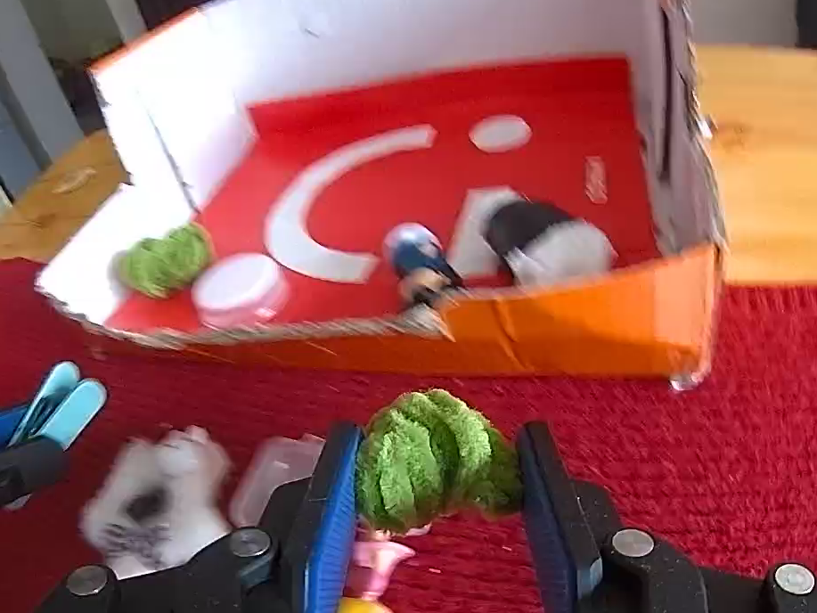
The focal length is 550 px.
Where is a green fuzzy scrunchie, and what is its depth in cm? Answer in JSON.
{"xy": [437, 465], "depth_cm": 10.7}
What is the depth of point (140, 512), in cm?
15.5
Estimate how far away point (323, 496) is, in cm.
9.0
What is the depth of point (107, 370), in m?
0.231
